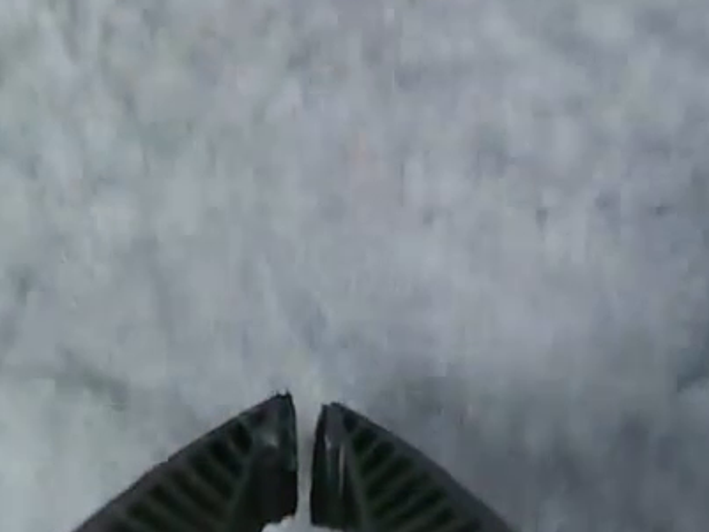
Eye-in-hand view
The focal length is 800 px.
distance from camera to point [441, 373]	15.6 cm
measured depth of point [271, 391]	15.7 cm
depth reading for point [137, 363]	16.1 cm
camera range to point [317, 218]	16.8 cm
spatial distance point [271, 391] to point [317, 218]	3.7 cm
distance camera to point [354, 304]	16.2 cm
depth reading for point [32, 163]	17.8 cm
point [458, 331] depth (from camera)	15.8 cm
